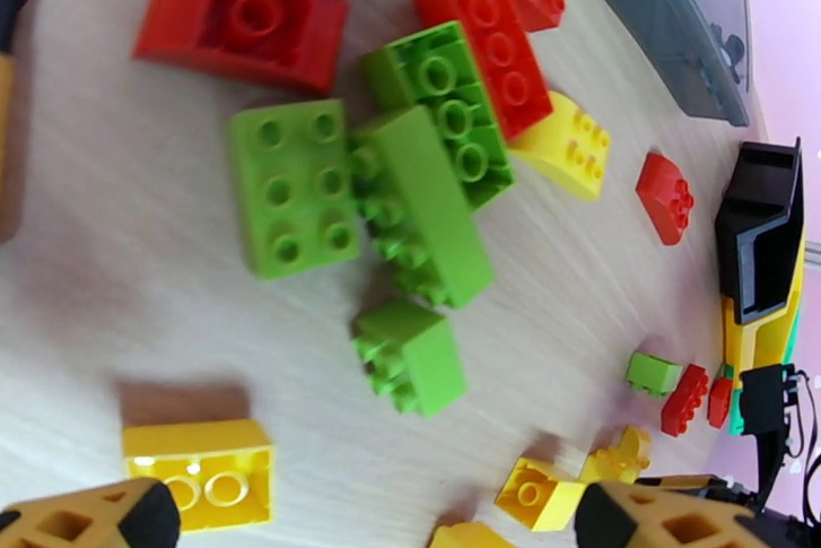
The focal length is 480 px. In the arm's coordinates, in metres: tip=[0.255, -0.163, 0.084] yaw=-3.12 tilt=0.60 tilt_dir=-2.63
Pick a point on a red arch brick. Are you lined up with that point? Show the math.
Red arch brick: at (243, 19)
Going straight down, the gripper lands at: (257, 382)
Offset right in the image ≈ -0.009 m
Offset up in the image ≈ 0.112 m
Image right, in the arm's axes = (cos(yaw), sin(yaw)) = (cos(-3.12), sin(-3.12)) = (-1.000, -0.022)
Image up, in the arm's axes = (-sin(yaw), cos(yaw)) = (0.022, -1.000)
Move = offset right × image right + offset up × image up = -0.009 × (-1.000, -0.022) + 0.112 × (0.022, -1.000) = (0.011, -0.112) m
New position = tip + move = (0.255, -0.163) + (0.011, -0.112) = (0.266, -0.275) m
Distance to move = √(0.011² + (-0.112)²) = 0.113 m
Lined up (within 0.02 m)? 0.113 ≥ 0.02, so no
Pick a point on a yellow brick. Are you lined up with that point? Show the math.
Yellow brick: at (200, 472)
Going straight down, the gripper lands at: (257, 382)
Offset right in the image ≈ -0.027 m
Offset up in the image ≈ -0.018 m
Image right, in the arm's axes = (cos(yaw), sin(yaw)) = (cos(-3.12), sin(-3.12)) = (-1.000, -0.022)
Image up, in the arm's axes = (-sin(yaw), cos(yaw)) = (0.022, -1.000)
Move = offset right × image right + offset up × image up = -0.027 × (-1.000, -0.022) + (-0.018) × (0.022, -1.000) = (0.027, 0.019) m
New position = tip + move = (0.255, -0.163) + (0.027, 0.019) = (0.282, -0.144) m
Distance to move = √(0.027² + 0.019²) = 0.033 m
Lined up (within 0.02 m)? 0.033 ≥ 0.02, so no
